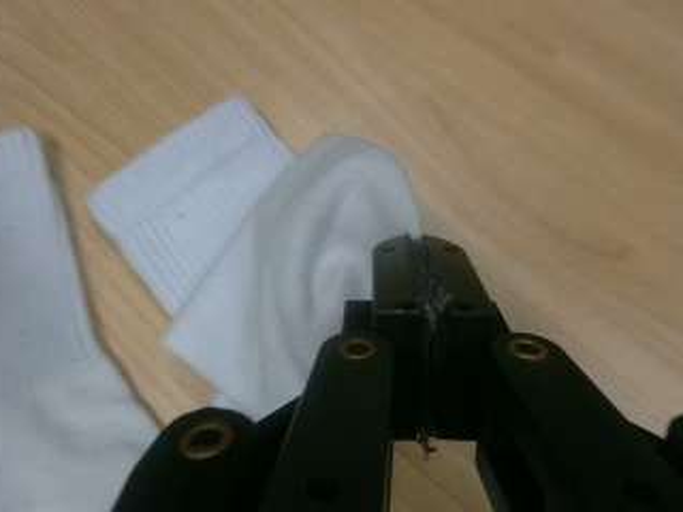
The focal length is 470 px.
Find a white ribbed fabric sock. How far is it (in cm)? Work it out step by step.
Position in the image: (171, 203)
Edges: (127, 259), (269, 131)
Apparent size = √((269 - 127)² + (259 - 131)²) = 191 px
Real size ≈ 7.1 cm
Depth = focal length · real size / apparent size = 470 · 7.1 / 191 = 17.5 cm
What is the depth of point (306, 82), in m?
0.19
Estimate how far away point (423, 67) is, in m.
0.20
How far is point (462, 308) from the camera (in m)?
0.08
